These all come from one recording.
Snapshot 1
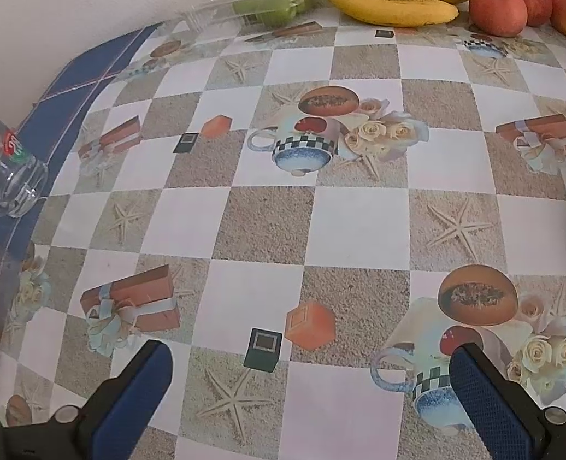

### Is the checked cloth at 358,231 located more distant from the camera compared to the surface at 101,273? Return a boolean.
false

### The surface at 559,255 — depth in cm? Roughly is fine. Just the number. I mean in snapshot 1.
17

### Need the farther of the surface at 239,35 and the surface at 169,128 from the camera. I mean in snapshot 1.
surface at 239,35

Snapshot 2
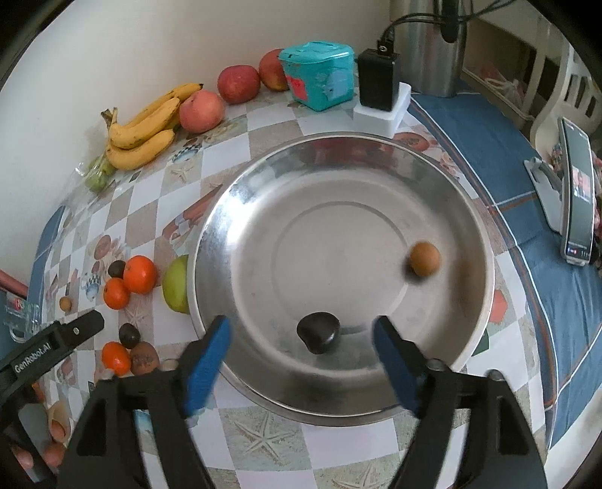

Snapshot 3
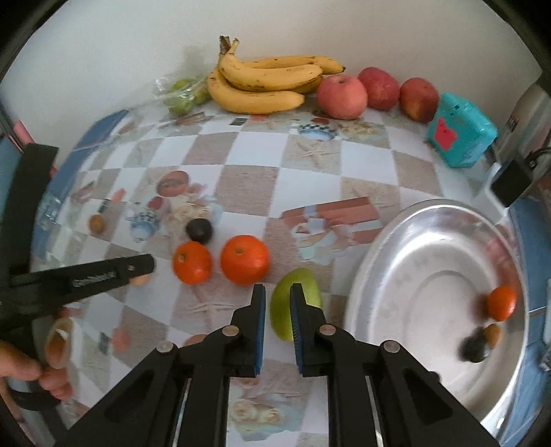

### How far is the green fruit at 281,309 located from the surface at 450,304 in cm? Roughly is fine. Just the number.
17

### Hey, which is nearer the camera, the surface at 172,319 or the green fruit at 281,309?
green fruit at 281,309

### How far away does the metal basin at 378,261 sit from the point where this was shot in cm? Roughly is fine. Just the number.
15

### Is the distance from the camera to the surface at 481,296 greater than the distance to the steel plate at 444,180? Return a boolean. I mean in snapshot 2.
false

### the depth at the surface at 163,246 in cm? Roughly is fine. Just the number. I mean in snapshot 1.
25

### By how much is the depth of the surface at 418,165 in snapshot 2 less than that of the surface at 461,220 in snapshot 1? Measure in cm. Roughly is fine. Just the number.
3

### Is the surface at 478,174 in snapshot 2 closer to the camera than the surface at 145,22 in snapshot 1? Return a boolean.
true

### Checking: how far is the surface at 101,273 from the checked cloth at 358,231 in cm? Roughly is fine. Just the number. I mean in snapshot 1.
21

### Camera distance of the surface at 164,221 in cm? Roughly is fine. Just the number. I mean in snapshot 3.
22

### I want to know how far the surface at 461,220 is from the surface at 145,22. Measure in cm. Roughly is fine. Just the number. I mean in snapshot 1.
62

